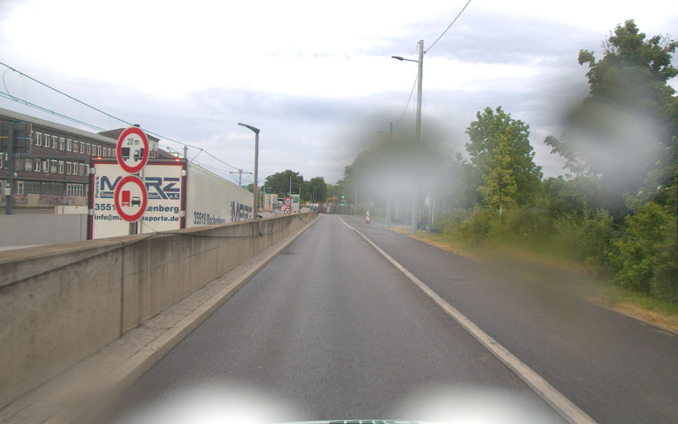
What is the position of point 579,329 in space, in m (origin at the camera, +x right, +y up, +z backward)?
(2.93, -1.43, -7.10)

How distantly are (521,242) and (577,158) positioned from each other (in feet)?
24.8

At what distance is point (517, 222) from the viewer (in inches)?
842

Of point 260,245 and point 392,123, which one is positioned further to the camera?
point 392,123

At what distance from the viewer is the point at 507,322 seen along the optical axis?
761 cm

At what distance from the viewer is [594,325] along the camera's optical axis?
7396 millimetres

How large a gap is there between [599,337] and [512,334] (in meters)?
0.97

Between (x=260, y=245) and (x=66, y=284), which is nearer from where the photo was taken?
(x=66, y=284)

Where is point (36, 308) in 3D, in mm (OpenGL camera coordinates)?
(-2253, -700, -4177)

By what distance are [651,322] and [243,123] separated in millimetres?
12719

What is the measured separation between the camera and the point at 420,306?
9119 millimetres

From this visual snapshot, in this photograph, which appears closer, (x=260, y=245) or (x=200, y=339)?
(x=200, y=339)

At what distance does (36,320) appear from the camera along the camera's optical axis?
4.19 metres

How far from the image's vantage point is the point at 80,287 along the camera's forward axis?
4985 mm

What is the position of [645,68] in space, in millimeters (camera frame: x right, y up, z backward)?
(10040, 4439, -19018)

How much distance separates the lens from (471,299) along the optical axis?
949 centimetres

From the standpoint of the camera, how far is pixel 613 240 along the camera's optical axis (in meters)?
14.3

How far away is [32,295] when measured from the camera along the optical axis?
13.7 feet

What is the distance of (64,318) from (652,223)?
36.5ft

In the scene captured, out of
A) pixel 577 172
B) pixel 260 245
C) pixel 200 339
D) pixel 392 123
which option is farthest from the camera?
pixel 392 123

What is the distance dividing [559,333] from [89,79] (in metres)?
6.53

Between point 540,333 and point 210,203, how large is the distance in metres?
13.3

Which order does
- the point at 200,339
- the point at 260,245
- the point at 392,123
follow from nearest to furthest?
the point at 200,339 → the point at 260,245 → the point at 392,123
